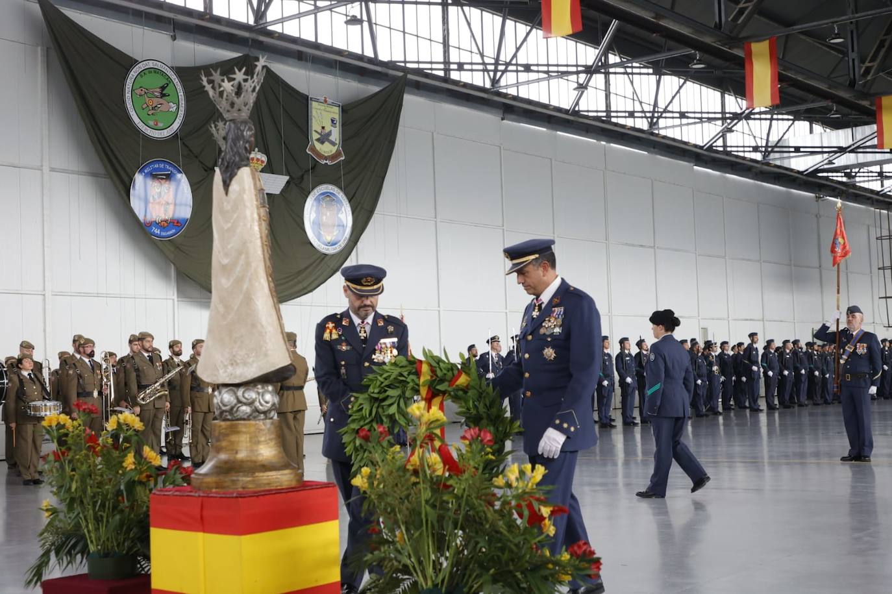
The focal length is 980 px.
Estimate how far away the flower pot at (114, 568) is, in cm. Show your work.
Endpoints: (86, 566), (136, 566)
True size ≈ 21.3 cm
Apparent size = 136 − 86 = 50 px
Distance = focal length × true size ÷ apparent size = 980 × 21.3 ÷ 50 = 417.5 cm
